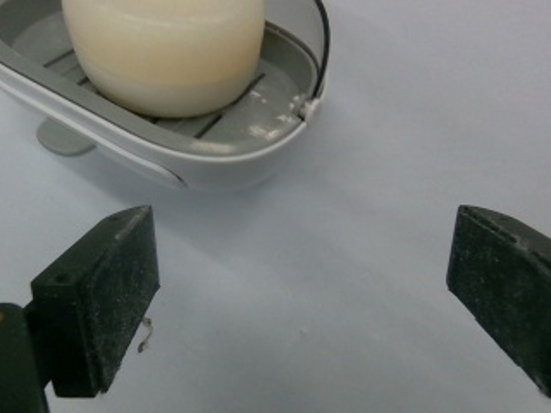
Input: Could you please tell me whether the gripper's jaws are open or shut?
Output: Open
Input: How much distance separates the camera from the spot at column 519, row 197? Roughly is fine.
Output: 0.16 m
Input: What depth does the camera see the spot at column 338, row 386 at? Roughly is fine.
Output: 0.15 m
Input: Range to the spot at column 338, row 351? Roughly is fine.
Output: 0.15 m
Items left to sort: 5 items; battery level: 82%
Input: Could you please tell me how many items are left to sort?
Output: There are 5 items left to sort.
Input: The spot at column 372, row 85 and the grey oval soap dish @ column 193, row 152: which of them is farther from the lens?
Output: The spot at column 372, row 85
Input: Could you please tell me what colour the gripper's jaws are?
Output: Black, with pale specks
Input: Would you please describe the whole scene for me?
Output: A rounded grey and white container sits on a pale, plain surface near the top left, with a smooth cream-coloured object inside it. Two dark gripper jaws come in from the left and right edges. Most of the surface between them is bare, apart from a small bit of debris near the left jaw.
